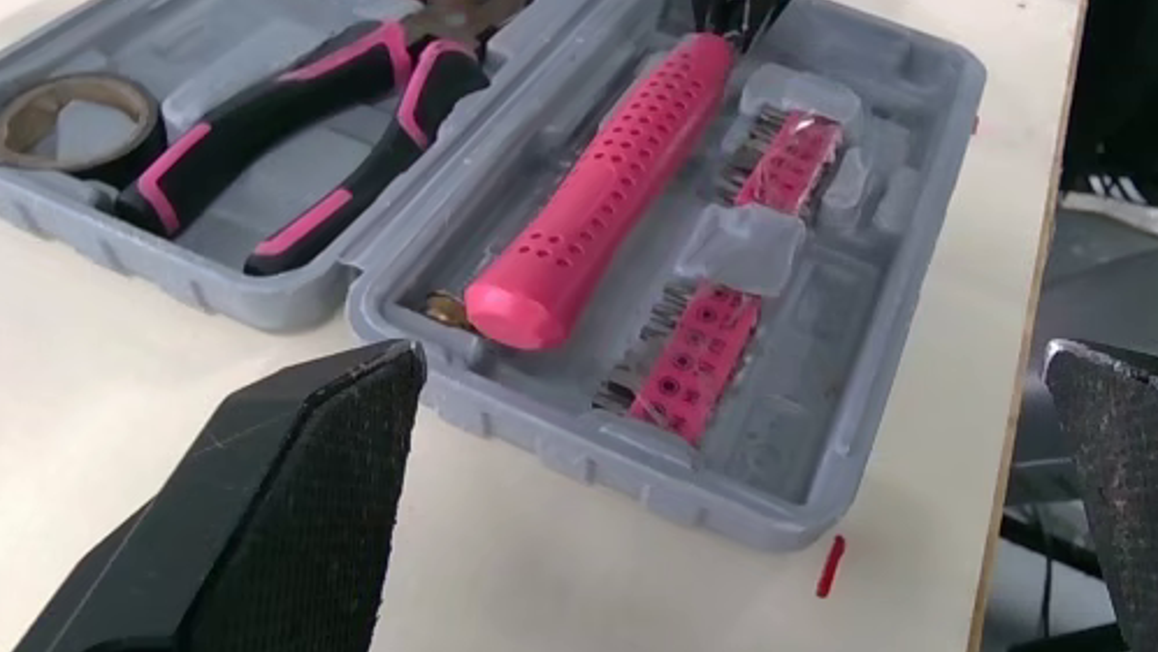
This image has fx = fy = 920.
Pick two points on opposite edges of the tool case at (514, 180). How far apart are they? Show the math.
Actual span ~ 24.7 cm
Opposite edges: (50, 24), (910, 314)
Apparent span = sqrt((910 - 50)**2 + (314 - 24)**2) = 908 px
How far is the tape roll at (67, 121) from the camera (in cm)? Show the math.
Actual span ~ 4.1 cm
Opposite edges: (3, 110), (165, 140)
Apparent span = sqrt((165 - 3)**2 + (140 - 110)**2) = 165 px
Depth = focal length * actual span / apparent span = 920 * 4.1 / 165 = 22.9 cm
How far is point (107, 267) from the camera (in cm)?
22.0
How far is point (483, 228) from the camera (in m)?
0.234
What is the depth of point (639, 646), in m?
0.182
